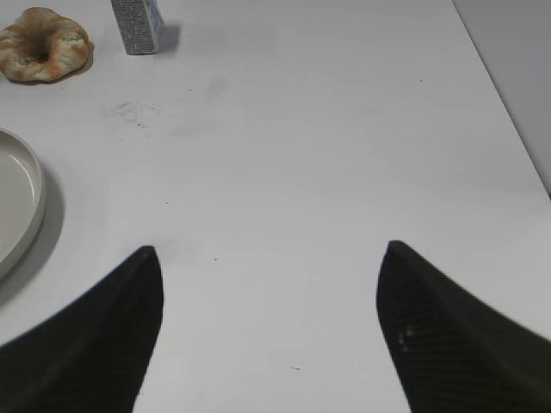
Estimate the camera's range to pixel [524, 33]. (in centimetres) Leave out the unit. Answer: 51.4
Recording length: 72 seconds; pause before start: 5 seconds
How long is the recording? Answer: 72 seconds
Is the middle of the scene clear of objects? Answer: Yes, nothing is sitting in the middle.
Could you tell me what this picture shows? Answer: Two dark gripper fingers reach over a pale, mostly empty table, with a brown ring-shaped item that looks like bread, a grey patterned boxy object and part of a light round dish toward the left.
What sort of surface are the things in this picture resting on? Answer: They are resting on a plain, pale whitish tabletop with a few small marks on it.
